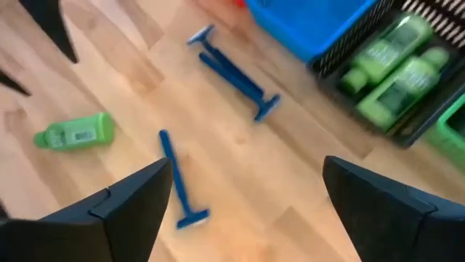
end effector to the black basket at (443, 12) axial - 17.8 centimeters.
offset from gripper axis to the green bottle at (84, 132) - Left 18.7 centimeters, down 4.5 centimeters.
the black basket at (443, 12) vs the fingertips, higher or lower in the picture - Higher.
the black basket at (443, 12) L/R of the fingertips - Right.
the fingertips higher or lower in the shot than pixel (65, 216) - Higher.
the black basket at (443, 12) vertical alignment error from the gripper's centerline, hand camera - Up 8.5 centimeters.
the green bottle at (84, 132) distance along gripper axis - 16.9 centimeters.
